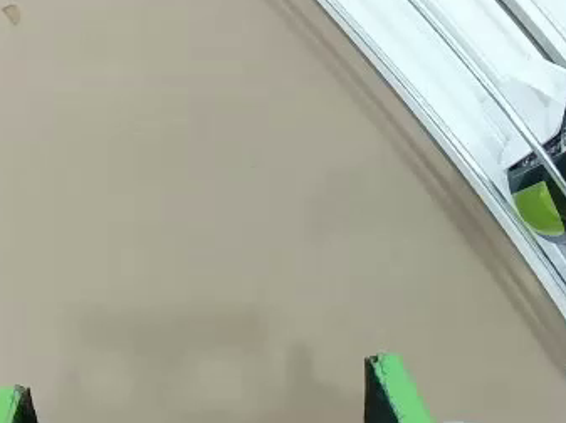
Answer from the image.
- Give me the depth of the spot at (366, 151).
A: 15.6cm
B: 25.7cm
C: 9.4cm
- B
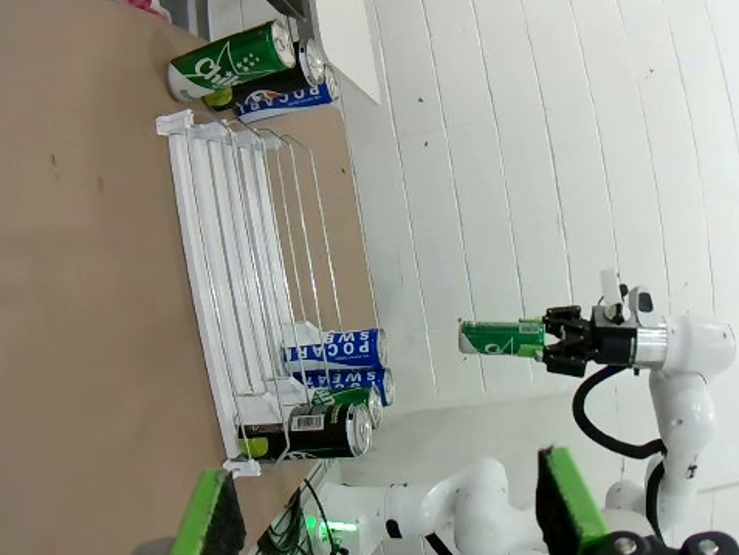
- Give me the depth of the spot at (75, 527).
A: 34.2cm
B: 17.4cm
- A
